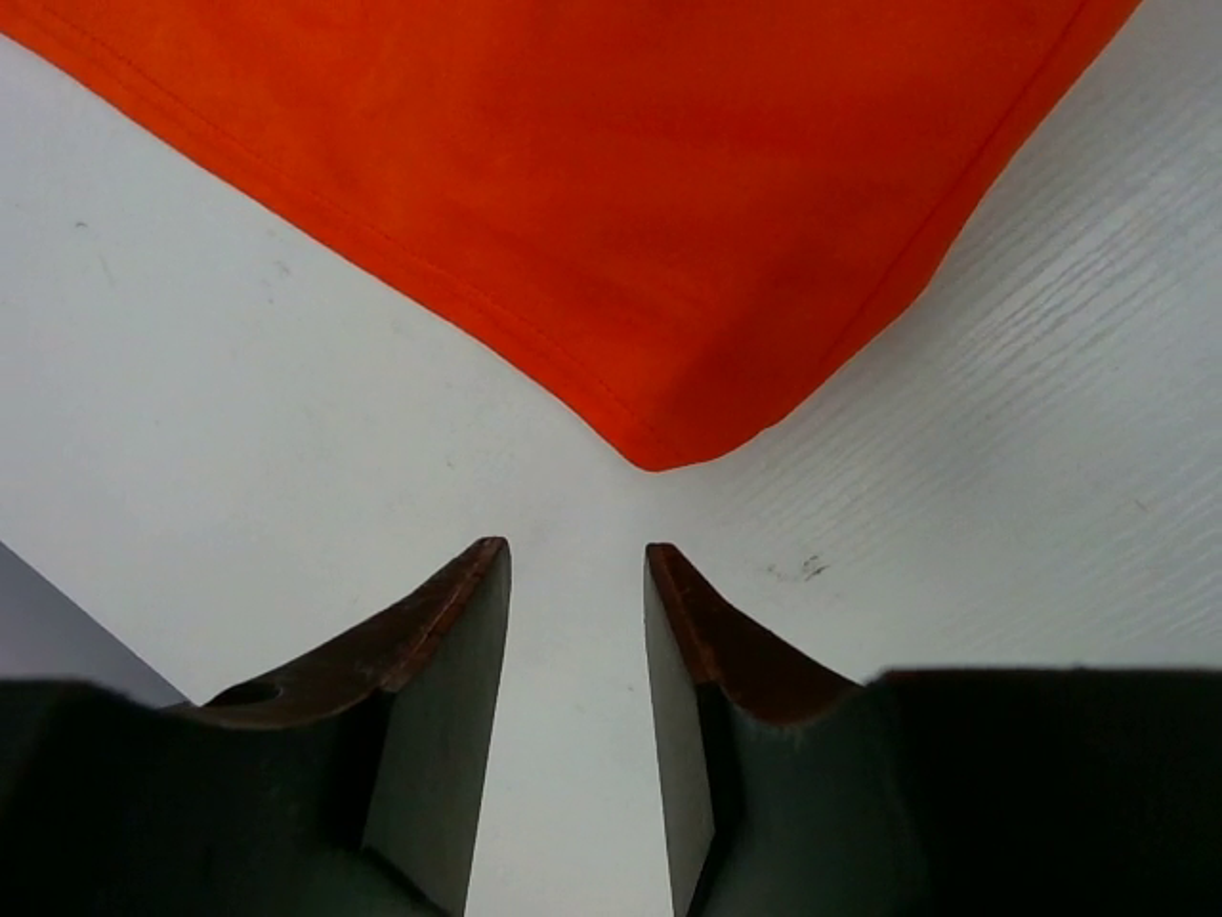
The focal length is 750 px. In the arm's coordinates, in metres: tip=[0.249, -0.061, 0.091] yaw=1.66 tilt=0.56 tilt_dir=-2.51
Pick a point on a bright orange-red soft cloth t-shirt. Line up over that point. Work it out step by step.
Bright orange-red soft cloth t-shirt: at (673, 201)
Where the gripper would land: (659, 442)
Gap right in the picture ≈ 0.002 m
Gap up in the picture ≈ 0.063 m
Picture right, in the arm's axes = (cos(yaw), sin(yaw)) = (cos(1.66), sin(1.66)) = (-0.089, 0.996)
Picture up, in the arm's axes = (-sin(yaw), cos(yaw)) = (-0.996, -0.089)
Move = gap right × picture right + gap up × picture up = 0.002 × (-0.089, 0.996) + 0.063 × (-0.996, -0.089) = (-0.063, -0.004) m
New position = tip + move = (0.249, -0.061) + (-0.063, -0.004) = (0.186, -0.065) m
Length of the move = √((-0.063)² + (-0.004)²) = 0.063 m
Already lined up (within 0.02 m)? 0.063 ≥ 0.02, so no
